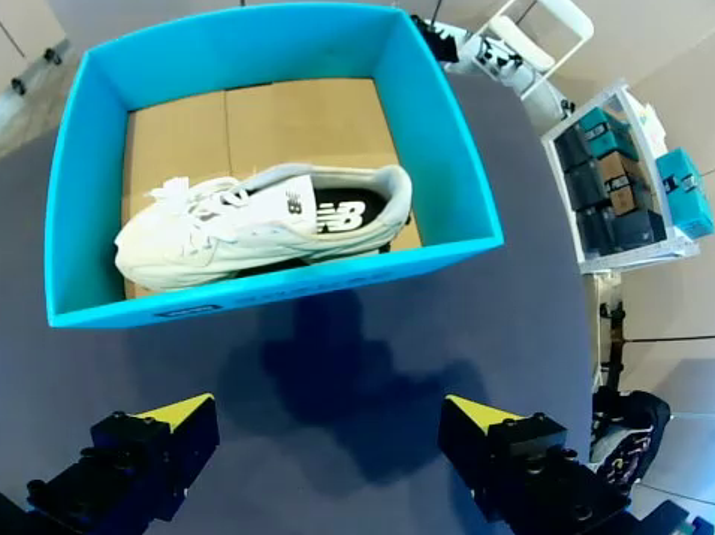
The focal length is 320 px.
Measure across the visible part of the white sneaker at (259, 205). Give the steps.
Actual size ≈ 7.5 cm
Edges: (254, 174), (270, 263)
Size in pixels = √((270 − 254)² + (263 − 174)²) = 90 px
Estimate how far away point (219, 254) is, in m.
0.250
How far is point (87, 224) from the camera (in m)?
0.239
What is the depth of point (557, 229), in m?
0.418
